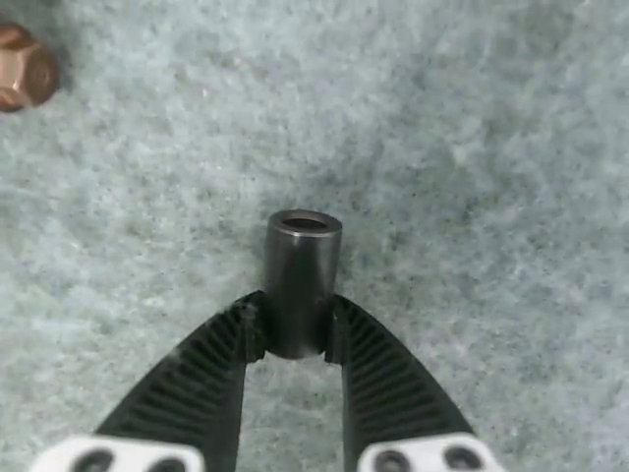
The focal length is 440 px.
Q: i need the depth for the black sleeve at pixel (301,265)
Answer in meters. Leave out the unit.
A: 0.106
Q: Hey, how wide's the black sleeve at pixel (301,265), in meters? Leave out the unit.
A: 0.018
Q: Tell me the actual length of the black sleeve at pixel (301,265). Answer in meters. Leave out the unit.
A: 0.039
